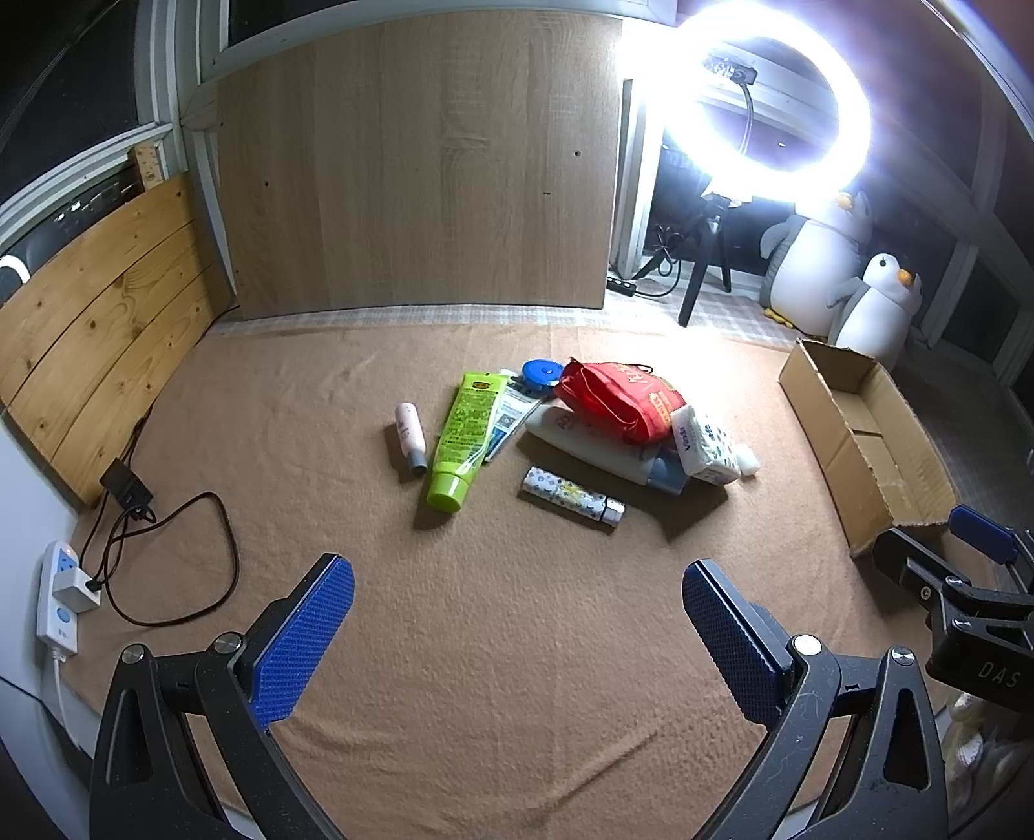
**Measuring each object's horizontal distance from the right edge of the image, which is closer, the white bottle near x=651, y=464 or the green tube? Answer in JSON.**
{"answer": "the white bottle"}

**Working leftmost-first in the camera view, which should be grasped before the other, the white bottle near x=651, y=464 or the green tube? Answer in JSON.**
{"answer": "the green tube"}

